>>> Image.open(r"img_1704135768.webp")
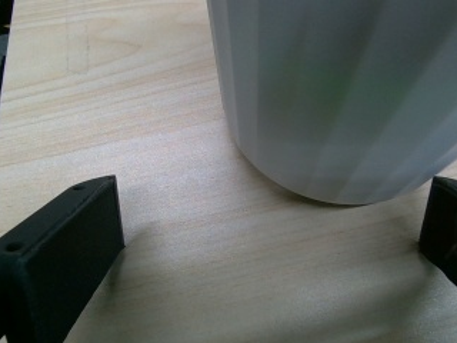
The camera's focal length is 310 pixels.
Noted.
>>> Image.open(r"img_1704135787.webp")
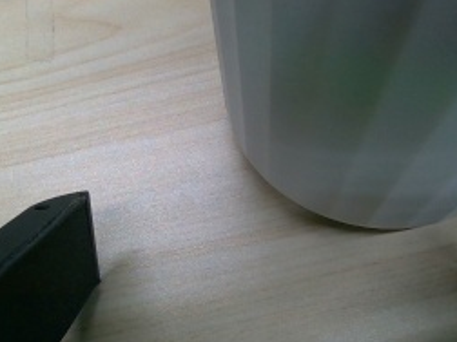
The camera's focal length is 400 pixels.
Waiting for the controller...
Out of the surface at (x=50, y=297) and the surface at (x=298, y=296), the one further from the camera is the surface at (x=298, y=296).
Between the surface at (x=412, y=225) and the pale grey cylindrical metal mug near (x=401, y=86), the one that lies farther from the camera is the surface at (x=412, y=225).
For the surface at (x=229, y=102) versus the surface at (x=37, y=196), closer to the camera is the surface at (x=229, y=102).
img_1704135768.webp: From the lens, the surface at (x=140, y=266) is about ten centimetres away.
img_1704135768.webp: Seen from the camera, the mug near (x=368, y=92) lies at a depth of five centimetres.
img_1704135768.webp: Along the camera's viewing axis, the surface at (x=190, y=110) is thirteen centimetres out.
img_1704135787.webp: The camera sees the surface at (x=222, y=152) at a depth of twelve centimetres.
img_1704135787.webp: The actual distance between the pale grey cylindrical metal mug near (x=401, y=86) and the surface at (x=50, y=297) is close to seven centimetres.
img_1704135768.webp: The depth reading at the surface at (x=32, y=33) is fifteen centimetres.
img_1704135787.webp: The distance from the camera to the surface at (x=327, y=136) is seven centimetres.
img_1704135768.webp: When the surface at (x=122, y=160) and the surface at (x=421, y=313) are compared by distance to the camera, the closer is the surface at (x=421, y=313).
